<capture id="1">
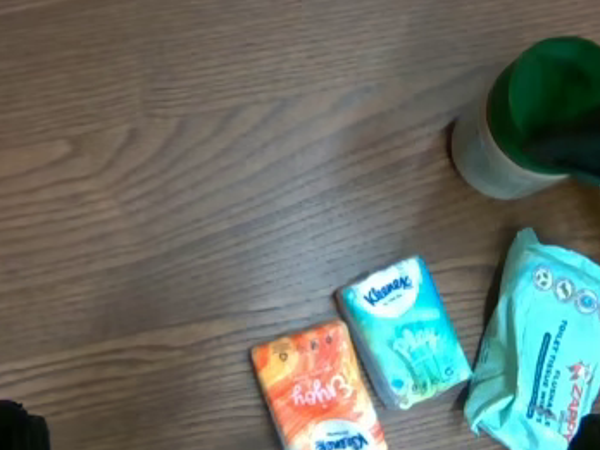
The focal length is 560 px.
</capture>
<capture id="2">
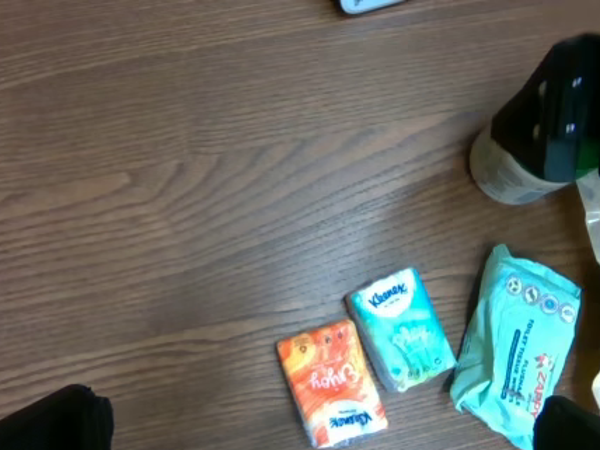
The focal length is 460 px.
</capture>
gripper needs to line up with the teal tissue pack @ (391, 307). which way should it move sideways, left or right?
Right.

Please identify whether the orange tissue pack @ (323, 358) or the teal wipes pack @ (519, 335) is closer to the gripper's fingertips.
The orange tissue pack.

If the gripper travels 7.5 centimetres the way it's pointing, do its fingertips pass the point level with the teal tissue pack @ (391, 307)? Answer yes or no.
No.

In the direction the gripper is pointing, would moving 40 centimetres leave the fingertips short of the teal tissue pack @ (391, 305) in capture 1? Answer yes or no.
No.

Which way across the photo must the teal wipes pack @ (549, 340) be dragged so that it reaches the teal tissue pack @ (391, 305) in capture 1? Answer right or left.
Left.

